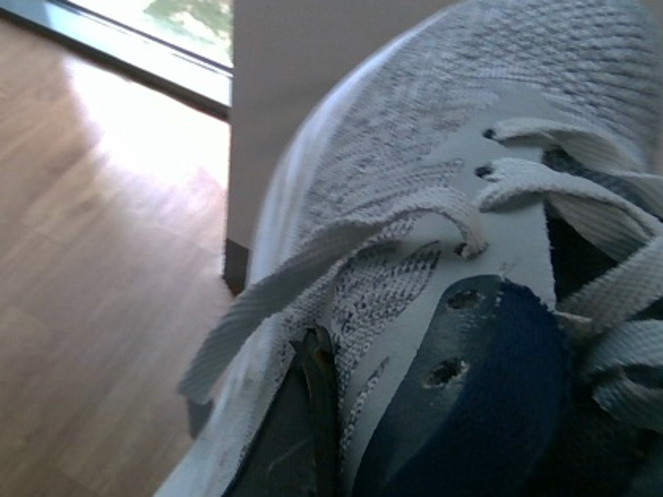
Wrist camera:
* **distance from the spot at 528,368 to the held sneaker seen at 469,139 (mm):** 67
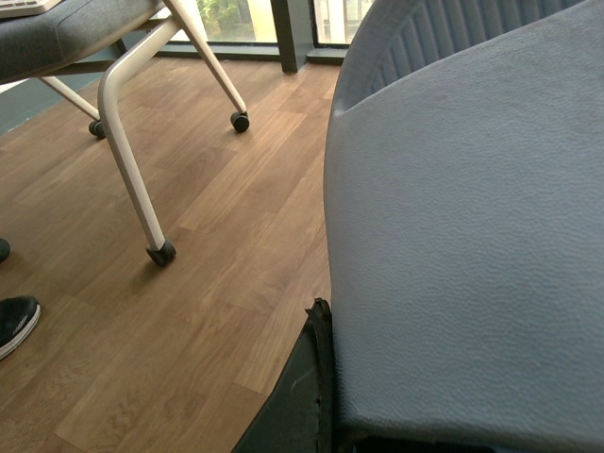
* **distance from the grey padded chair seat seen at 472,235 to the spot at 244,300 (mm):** 652
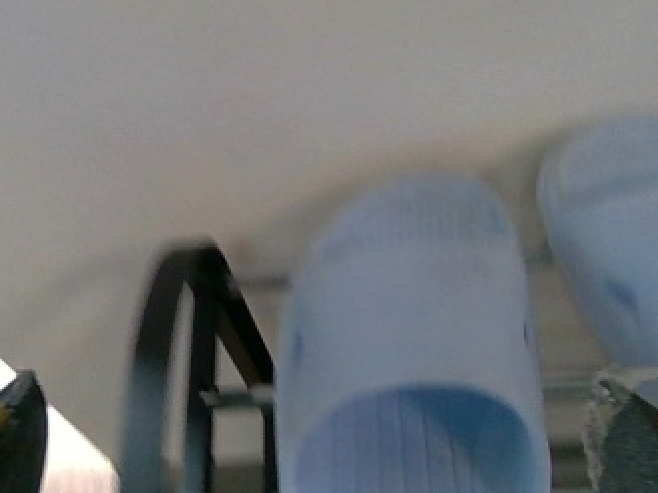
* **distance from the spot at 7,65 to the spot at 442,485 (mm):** 215
